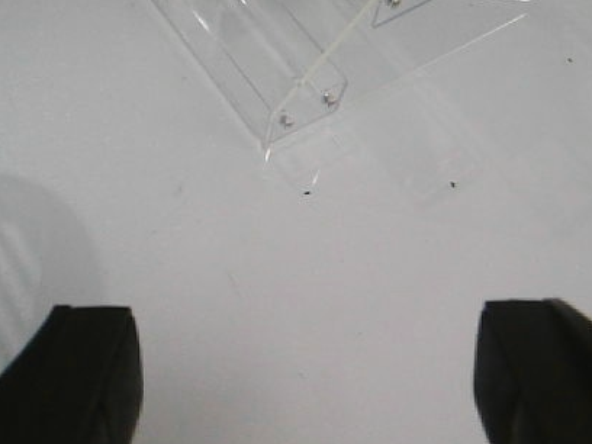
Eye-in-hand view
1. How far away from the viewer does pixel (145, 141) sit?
Approximately 39.6cm.
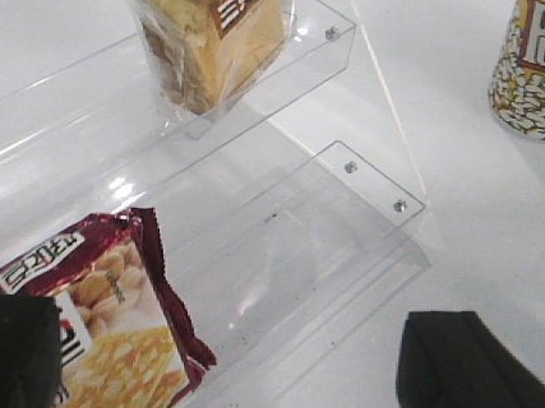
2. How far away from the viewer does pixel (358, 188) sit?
Approximately 45.1cm.
